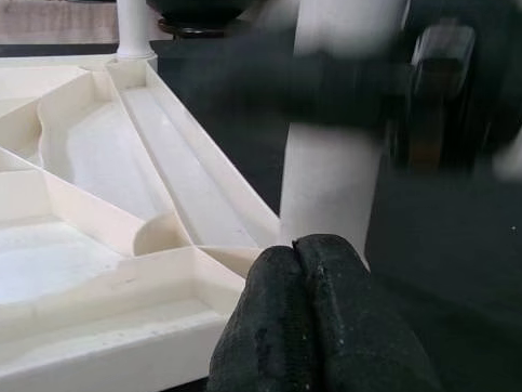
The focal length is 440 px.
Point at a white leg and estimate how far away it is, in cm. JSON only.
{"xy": [133, 13], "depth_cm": 48.5}
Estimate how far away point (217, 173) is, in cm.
30.6
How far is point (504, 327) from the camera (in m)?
0.232
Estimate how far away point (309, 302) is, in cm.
7.2
